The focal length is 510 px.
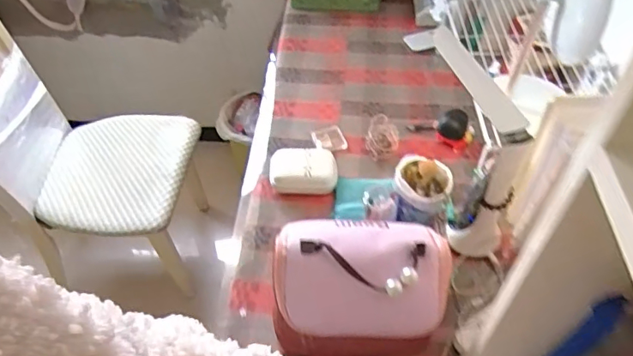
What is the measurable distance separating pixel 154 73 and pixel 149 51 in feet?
0.307

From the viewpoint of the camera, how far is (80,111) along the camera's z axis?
77.36 inches

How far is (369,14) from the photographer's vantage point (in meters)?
1.432

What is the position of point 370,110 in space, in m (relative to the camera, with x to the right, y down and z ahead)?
(0.121, -0.153, 1.168)

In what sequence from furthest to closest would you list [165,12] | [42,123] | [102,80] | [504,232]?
[102,80] → [165,12] → [42,123] → [504,232]

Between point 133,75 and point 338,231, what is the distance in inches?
56.33

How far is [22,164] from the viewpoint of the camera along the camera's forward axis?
4.414 feet

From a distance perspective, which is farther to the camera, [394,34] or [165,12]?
[165,12]

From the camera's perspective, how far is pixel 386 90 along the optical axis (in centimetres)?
121.0

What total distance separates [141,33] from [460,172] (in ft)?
4.088

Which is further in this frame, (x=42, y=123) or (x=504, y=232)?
(x=42, y=123)

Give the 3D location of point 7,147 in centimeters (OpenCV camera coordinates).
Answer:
(-79.0, -7.7, 127.6)

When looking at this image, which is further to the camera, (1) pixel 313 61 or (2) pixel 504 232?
(1) pixel 313 61

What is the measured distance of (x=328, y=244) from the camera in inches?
27.04

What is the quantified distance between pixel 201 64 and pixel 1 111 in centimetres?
74.7

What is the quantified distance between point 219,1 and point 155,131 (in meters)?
0.481

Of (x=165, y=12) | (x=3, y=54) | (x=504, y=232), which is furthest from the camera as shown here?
(x=165, y=12)

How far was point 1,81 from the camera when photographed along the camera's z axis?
4.192 feet

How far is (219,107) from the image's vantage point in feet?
6.537

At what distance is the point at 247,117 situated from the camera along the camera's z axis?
5.713ft

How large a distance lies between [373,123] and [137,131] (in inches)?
32.07

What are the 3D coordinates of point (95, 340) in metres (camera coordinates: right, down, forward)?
(-0.098, 0.072, 0.222)

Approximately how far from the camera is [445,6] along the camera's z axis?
1.249 meters
